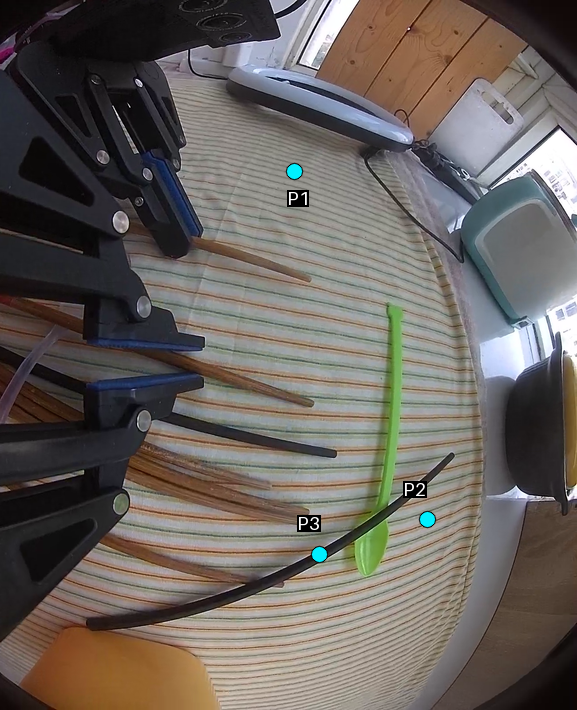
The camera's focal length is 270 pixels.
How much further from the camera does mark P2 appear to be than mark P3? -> About 3.1 cm
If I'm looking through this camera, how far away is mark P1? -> About 19.0 cm
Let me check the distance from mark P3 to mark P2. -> About 9.0 cm
